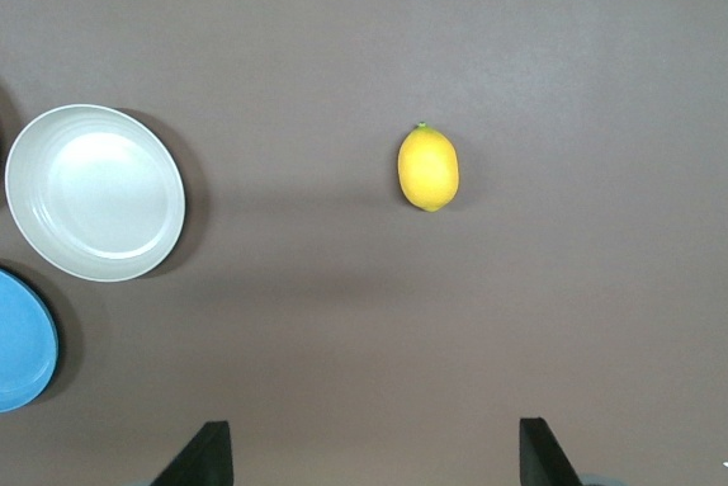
A snug case is made for the plate at x=94, y=187 and another for the lemon at x=426, y=159. Which case should the gripper reach for to store the plate at x=94, y=187, the smaller box or the bigger box? The bigger box.
With a close-up lens at one fixed working distance, which of the lemon at x=426, y=159 or the plate at x=94, y=187 would take less scanning to image completely? The lemon.
